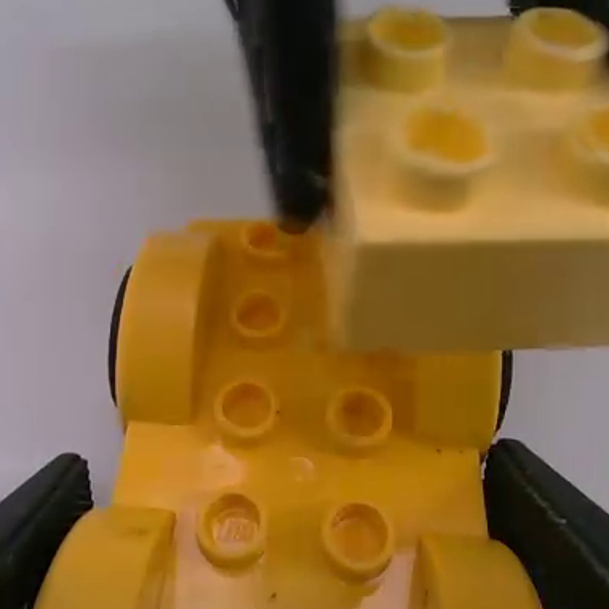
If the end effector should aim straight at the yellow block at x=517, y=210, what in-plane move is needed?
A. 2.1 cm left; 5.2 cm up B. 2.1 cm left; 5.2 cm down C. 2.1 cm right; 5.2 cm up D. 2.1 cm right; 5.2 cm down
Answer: C
